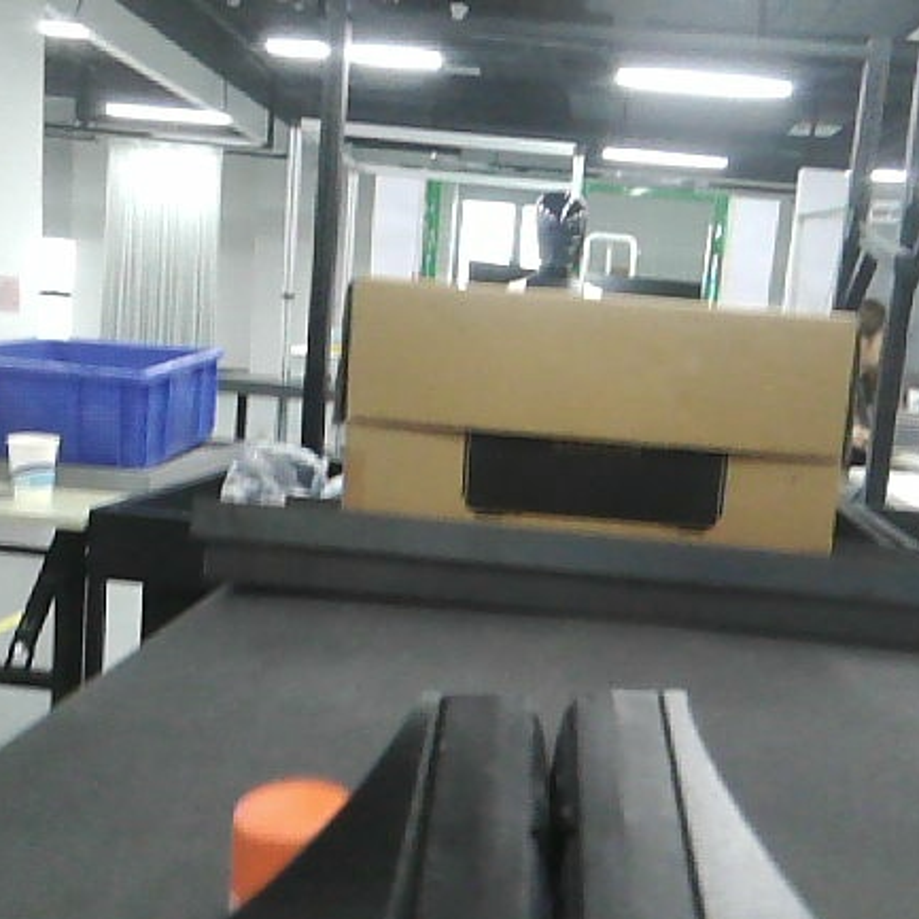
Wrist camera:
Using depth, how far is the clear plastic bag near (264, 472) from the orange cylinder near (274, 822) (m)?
1.185
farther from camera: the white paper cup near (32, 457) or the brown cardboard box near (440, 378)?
white paper cup
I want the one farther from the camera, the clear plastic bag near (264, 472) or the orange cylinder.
clear plastic bag
